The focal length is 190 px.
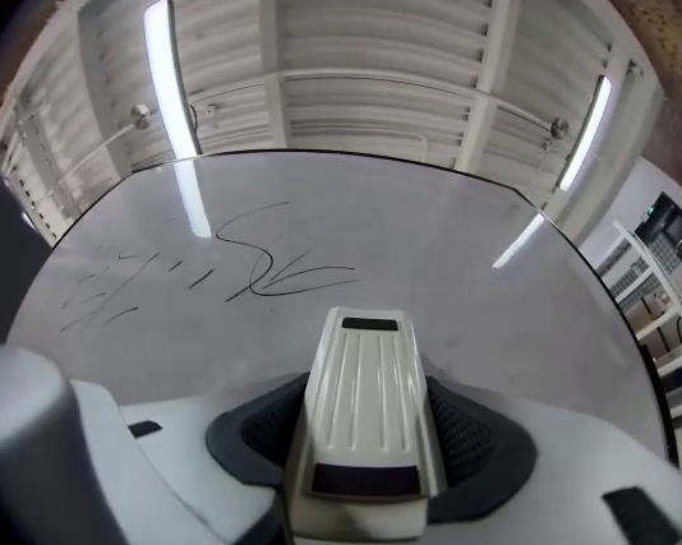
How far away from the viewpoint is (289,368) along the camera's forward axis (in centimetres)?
11.6

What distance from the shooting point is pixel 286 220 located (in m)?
0.22

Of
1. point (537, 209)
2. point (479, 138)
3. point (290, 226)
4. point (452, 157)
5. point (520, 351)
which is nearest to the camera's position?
point (520, 351)

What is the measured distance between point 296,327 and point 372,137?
1.74m

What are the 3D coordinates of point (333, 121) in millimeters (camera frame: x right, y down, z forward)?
(-86, -1174, 1296)

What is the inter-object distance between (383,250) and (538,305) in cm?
19.4

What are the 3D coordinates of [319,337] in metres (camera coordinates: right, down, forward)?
(-0.015, 0.045, 0.131)

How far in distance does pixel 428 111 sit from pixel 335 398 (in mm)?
1894

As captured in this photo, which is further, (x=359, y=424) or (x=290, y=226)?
(x=290, y=226)

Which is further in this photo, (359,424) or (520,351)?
(520,351)

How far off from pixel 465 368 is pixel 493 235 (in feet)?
0.76

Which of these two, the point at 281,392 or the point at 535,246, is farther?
the point at 535,246

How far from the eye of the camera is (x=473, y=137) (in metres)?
1.21

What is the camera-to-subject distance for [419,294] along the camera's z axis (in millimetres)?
159

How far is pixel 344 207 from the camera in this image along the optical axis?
24.9 cm

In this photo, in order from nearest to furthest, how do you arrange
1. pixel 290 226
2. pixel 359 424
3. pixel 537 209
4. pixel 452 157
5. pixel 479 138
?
pixel 359 424 < pixel 290 226 < pixel 537 209 < pixel 479 138 < pixel 452 157

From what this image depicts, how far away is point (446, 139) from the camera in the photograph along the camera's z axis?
136.5 centimetres

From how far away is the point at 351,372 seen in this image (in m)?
0.08

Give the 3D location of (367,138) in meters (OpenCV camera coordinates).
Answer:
(0.188, -1.113, 1.402)

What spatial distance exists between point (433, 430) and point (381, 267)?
0.14 meters

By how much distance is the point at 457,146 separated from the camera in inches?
54.98

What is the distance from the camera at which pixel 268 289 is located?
15.7cm

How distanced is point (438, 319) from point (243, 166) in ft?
1.41
